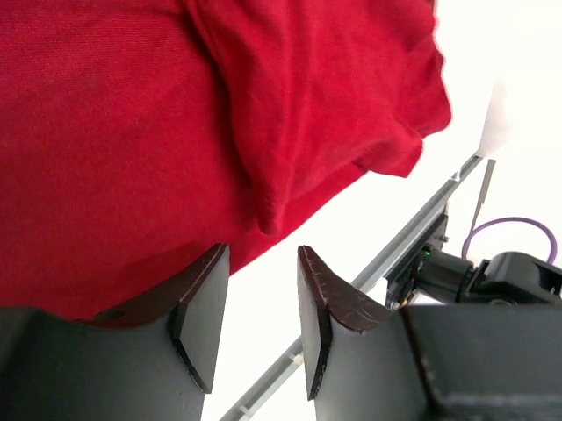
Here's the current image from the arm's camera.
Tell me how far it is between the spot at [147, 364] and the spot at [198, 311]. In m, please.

The distance is about 0.035 m.

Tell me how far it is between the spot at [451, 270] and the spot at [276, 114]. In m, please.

The distance is about 0.358 m.

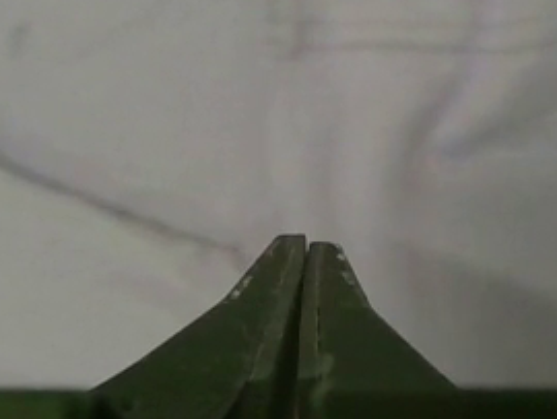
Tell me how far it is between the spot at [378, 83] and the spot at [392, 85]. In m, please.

The distance is about 0.004 m.

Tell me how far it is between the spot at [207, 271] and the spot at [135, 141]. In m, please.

The distance is about 0.047 m.

